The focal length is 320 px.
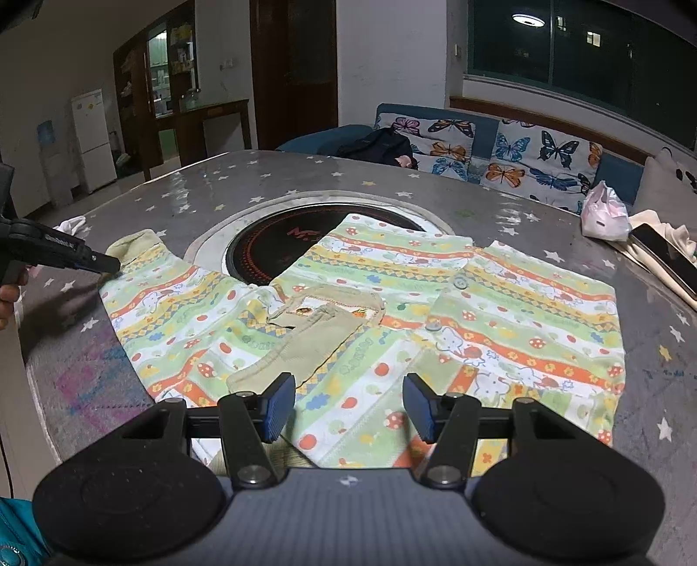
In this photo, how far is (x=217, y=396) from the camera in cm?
18.7

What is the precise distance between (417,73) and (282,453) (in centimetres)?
220.7

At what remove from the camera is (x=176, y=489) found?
1.72 inches

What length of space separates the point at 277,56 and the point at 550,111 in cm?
226.8

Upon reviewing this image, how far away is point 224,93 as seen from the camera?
2.462 m

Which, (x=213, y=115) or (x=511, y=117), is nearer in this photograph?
(x=511, y=117)

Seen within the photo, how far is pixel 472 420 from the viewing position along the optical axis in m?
0.079

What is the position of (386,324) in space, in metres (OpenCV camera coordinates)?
(0.029, 0.018, 0.247)

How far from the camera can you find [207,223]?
0.419 metres

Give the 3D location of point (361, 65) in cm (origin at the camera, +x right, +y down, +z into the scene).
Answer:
(8.9, -160.9, 178.7)

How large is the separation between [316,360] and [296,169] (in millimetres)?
517

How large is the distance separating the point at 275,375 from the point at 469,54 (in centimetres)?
283.7

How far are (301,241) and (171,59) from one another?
4.036m

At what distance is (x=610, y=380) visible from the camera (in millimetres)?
181

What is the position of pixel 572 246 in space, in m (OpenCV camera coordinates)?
(0.310, -0.076, 0.368)

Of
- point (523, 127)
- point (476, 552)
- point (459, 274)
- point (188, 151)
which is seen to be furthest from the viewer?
point (188, 151)

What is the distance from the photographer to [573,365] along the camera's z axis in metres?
0.197

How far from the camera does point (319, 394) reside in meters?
0.179

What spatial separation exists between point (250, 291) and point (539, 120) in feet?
7.180

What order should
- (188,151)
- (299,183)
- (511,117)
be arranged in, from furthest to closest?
(188,151), (511,117), (299,183)

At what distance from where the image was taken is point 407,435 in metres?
0.165

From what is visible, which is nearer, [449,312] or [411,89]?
[449,312]
